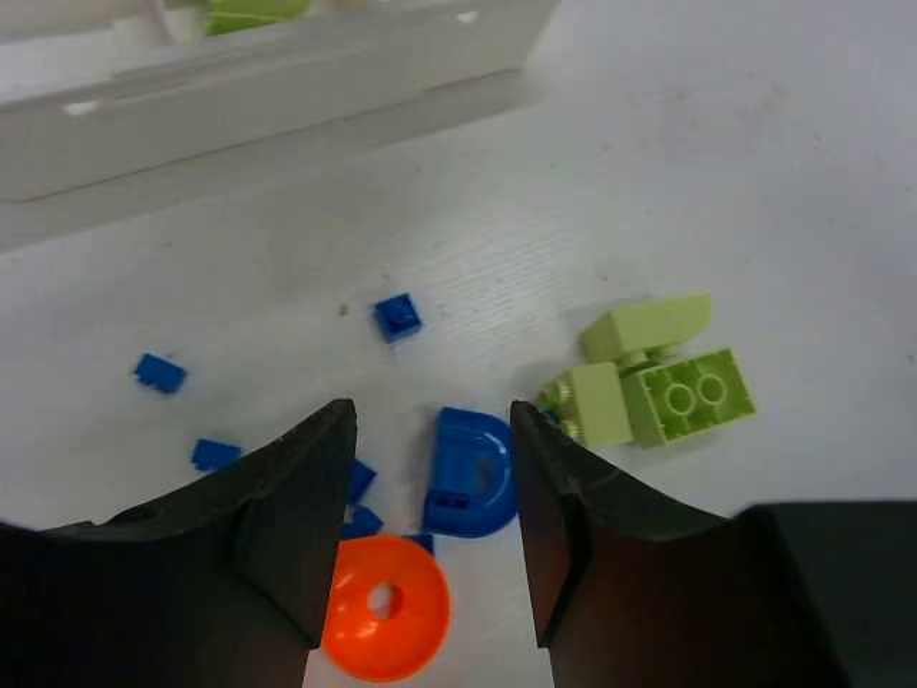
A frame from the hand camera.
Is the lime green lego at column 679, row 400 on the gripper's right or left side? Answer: Right.
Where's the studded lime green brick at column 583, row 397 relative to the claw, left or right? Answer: Right.
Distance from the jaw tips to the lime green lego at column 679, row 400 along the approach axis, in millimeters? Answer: 51 mm.
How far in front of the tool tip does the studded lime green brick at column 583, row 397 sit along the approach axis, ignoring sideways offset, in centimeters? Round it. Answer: 4 cm.
